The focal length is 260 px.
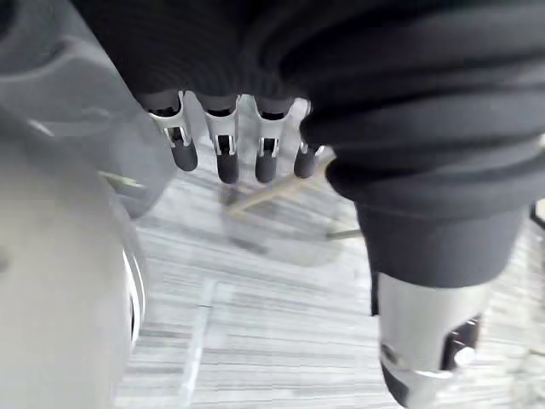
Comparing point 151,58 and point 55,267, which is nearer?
point 151,58

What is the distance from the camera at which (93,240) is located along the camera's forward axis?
0.598 ft

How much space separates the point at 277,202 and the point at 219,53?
2.064 ft

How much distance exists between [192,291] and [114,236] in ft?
1.268

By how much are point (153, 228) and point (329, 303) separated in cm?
50.5

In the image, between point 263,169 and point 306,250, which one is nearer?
point 263,169

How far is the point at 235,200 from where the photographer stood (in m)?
0.638

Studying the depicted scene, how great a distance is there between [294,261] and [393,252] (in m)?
0.640

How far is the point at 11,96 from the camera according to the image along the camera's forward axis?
0.254 metres

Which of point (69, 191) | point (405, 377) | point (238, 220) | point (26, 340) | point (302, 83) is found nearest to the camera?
point (302, 83)

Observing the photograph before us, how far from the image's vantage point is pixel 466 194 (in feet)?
0.168

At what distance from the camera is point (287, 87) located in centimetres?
7.2

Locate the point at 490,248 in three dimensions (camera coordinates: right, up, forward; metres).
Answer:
(0.048, -0.008, 0.059)

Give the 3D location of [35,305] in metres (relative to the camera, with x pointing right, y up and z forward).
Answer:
(-0.132, -0.051, 0.139)

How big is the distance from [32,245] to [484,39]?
20.9cm

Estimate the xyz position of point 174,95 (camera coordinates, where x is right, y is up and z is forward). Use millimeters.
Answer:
(-41, 46, 102)

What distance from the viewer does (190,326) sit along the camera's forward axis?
545 mm

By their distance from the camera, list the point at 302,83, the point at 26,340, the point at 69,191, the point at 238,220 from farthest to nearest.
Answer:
the point at 238,220 > the point at 69,191 > the point at 26,340 > the point at 302,83

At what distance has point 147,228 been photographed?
531 mm

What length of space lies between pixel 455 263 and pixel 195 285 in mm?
567

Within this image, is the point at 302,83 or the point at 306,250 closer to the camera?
the point at 302,83

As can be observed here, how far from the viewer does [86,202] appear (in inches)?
7.45

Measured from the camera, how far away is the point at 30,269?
142mm
